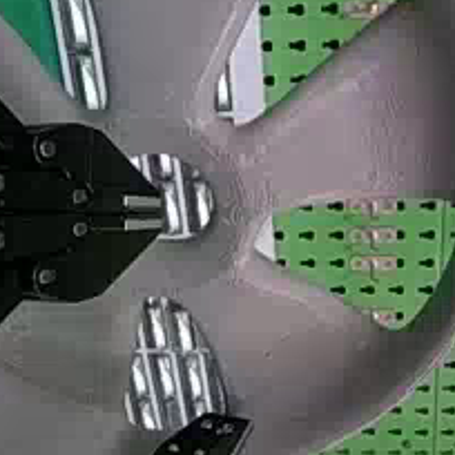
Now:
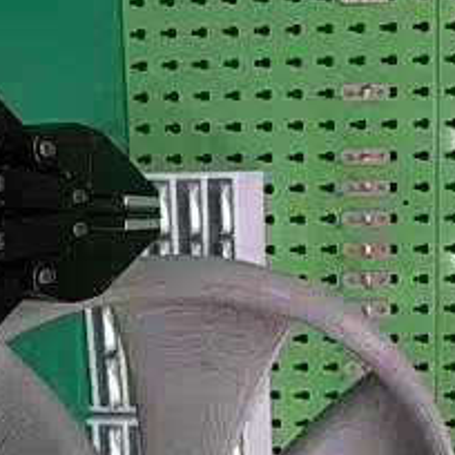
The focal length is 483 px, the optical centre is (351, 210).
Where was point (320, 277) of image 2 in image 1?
hidden
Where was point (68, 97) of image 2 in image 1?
out of view
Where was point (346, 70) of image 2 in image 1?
out of view
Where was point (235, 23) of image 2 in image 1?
out of view
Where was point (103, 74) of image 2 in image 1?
out of view
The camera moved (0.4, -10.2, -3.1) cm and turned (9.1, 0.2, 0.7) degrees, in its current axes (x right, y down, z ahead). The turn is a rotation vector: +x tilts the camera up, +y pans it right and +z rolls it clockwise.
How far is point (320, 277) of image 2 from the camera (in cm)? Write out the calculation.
Same point in image 1: hidden, so can't triangulate
Depth by eye ≈ 79.1 cm
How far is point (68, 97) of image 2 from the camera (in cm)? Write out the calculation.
Same point in image 1: out of view, so can't triangulate
Depth by eye ≈ 62.3 cm
